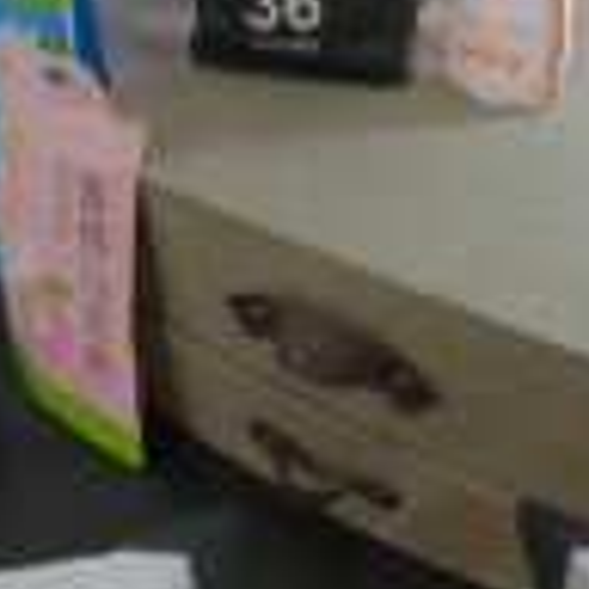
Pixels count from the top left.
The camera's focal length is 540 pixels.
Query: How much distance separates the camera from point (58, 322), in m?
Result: The camera is 0.262 metres from point (58, 322).
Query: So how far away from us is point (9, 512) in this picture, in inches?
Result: That's 10.0 inches.
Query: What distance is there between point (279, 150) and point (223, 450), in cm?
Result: 17.3 centimetres or so.
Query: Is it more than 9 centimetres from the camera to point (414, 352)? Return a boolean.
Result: True
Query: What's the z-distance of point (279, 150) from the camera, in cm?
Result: It's roughly 21.4 centimetres from the lens.
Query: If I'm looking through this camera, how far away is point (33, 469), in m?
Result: Its depth is about 0.279 metres.
